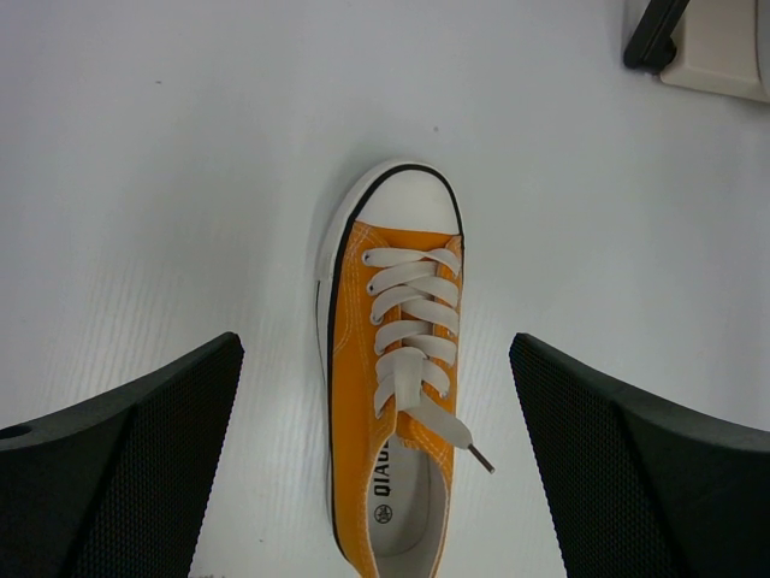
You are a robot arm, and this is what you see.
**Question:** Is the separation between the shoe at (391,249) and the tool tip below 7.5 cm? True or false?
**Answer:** false

